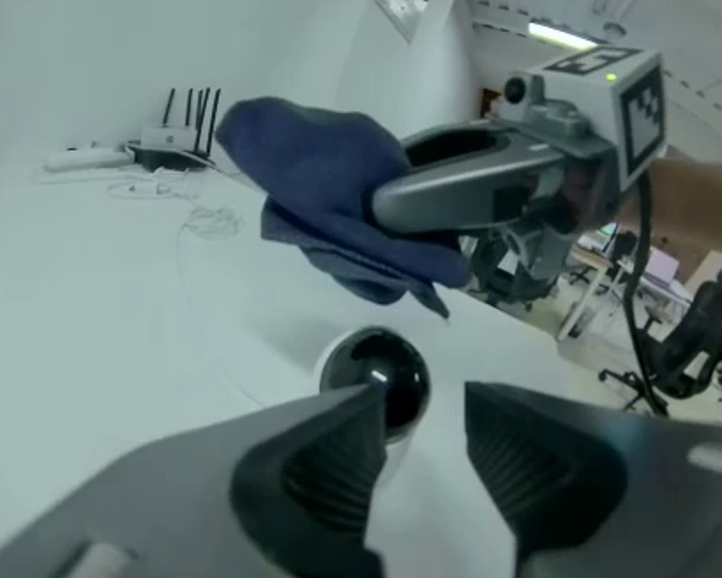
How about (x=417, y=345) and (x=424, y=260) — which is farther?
(x=417, y=345)

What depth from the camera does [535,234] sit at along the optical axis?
0.457ft

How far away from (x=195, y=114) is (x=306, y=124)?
3.064 ft

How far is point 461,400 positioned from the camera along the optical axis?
0.812 feet

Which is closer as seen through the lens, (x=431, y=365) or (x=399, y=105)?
(x=431, y=365)

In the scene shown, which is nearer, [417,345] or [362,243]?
[362,243]

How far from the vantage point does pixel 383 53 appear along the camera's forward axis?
3.328ft

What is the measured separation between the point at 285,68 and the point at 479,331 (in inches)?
45.90

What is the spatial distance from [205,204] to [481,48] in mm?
3846

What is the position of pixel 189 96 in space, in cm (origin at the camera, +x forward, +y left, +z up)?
(66.9, 57.5, 57.9)

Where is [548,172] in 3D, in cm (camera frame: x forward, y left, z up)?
(9.8, -8.8, 5.5)

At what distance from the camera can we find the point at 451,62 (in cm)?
197.5

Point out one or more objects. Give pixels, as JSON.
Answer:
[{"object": "router", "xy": [175, 140]}]

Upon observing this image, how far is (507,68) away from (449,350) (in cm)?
406.2

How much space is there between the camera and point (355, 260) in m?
0.121

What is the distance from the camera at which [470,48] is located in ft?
7.301

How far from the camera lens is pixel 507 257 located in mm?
1291

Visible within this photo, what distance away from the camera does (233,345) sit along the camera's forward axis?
248 millimetres
